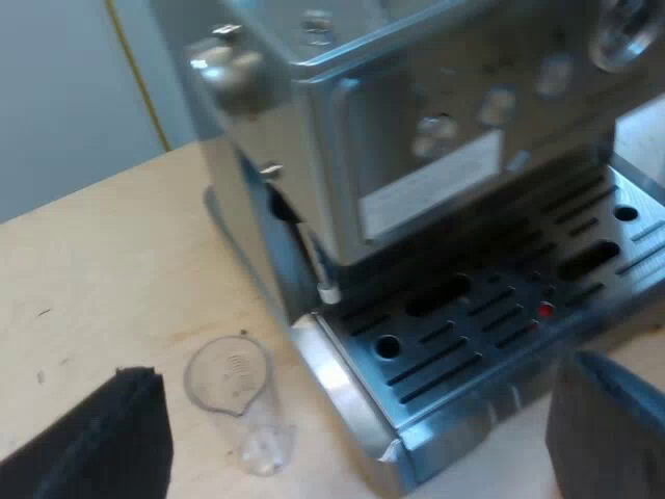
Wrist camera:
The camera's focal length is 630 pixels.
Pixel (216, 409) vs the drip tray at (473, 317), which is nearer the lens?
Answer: Pixel (216, 409)
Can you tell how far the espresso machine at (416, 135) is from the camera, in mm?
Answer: 241 millimeters
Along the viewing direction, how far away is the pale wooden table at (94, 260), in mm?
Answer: 604 millimeters
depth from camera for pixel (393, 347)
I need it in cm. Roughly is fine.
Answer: 45 centimeters
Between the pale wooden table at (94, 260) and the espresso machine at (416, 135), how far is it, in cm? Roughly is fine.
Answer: 45 centimeters
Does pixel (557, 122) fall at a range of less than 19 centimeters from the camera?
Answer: No
